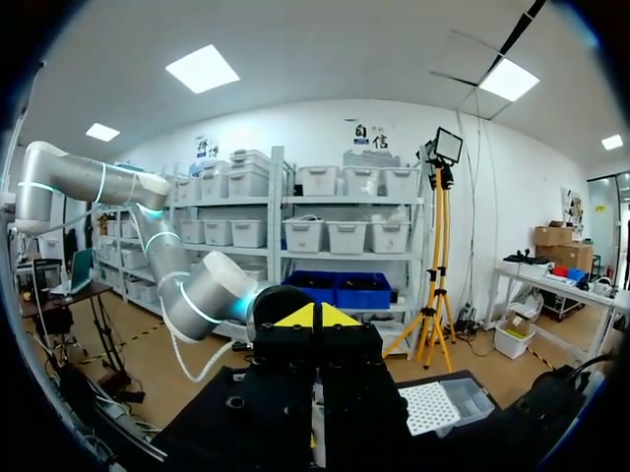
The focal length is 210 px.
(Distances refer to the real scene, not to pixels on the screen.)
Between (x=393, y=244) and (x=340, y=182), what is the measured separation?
66.7 cm

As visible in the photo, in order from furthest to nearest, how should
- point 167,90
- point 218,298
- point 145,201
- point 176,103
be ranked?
point 176,103, point 167,90, point 145,201, point 218,298

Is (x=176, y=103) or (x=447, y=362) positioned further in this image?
(x=176, y=103)

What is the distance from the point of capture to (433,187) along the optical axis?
1574 millimetres

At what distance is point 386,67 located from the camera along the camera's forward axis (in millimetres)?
1429

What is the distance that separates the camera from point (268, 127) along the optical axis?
2.161 meters

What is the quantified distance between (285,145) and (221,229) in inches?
44.66

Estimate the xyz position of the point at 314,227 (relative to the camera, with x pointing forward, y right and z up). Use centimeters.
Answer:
(148.4, -3.4, 1.4)

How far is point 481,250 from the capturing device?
186.7 cm

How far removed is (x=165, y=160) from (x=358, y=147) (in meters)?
2.745

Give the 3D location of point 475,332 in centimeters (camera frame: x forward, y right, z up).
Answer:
(157.1, 171.2, -113.2)

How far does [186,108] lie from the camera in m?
1.935

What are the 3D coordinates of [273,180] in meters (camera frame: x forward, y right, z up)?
(1.579, -0.363, 0.387)

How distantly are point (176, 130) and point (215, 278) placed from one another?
3310 millimetres

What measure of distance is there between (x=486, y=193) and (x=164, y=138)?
4.604 metres

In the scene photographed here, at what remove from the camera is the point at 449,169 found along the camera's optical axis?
1391 millimetres

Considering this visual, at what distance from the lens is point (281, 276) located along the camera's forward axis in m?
1.613

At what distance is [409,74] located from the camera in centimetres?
145.9

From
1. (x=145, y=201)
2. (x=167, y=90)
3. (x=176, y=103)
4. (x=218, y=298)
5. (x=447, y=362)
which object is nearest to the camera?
(x=218, y=298)

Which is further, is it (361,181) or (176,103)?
(176,103)

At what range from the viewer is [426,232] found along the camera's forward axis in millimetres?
1394

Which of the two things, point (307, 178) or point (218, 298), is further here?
point (307, 178)

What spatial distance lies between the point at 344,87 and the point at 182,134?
2339mm
